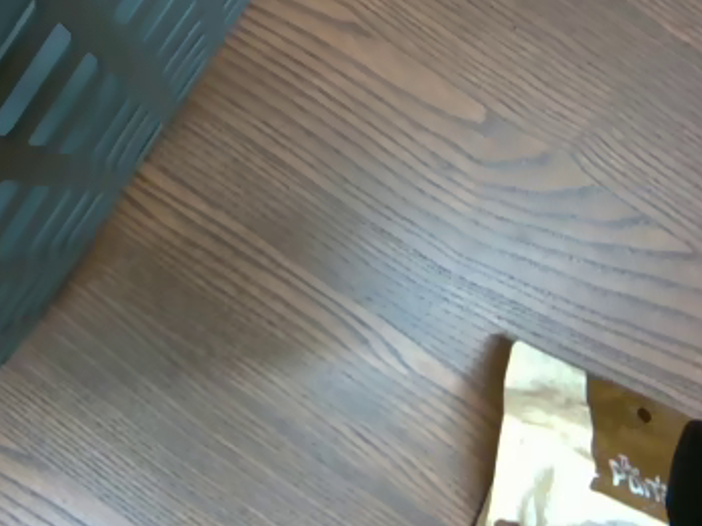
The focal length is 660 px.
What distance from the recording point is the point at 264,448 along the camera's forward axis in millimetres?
346

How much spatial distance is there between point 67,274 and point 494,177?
22.8 cm

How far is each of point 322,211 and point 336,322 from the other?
0.06 meters

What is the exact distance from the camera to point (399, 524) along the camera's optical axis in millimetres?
354

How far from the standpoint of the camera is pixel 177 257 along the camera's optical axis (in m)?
0.34

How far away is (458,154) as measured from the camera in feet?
1.14

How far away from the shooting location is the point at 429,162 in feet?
1.14

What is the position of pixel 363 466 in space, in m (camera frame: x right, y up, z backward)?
(0.005, -0.106, -0.351)

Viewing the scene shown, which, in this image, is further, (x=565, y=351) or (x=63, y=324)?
(x=565, y=351)

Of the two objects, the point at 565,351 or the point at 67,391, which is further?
the point at 565,351

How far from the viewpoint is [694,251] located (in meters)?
0.36

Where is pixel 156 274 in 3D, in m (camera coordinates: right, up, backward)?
(-0.102, -0.006, -0.336)

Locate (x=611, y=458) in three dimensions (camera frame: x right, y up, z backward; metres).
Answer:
(0.122, -0.092, -0.325)

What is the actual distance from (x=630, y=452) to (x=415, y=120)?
194 millimetres

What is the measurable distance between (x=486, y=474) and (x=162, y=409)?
17.3 cm

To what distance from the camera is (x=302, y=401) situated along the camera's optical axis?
1.136ft

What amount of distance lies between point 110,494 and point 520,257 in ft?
0.81

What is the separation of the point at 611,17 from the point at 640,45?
2.1 centimetres

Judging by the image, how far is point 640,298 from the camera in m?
0.36

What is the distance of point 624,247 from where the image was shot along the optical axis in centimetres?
36.0
